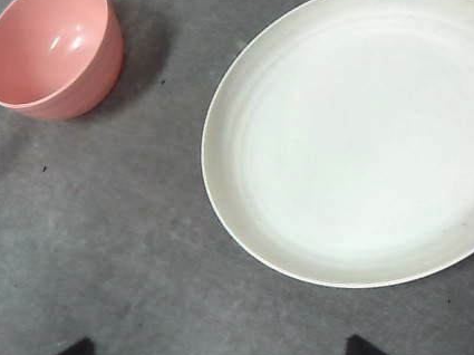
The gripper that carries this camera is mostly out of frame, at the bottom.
Along the viewing direction, how far away is the plate located at 377,132, in cm? No need to be exact. I'd say 32 cm.
From where the fingers are now, what move reaches the bowl located at 55,45? Give all three directions. I need it in cm. No need to be exact. Approximately 15 cm to the left, 6 cm up and 39 cm forward.
What's the lateral misalignment of the plate located at 377,132 relative to the jaws, in cm? No need to be exact. Estimate: 10 cm to the right.
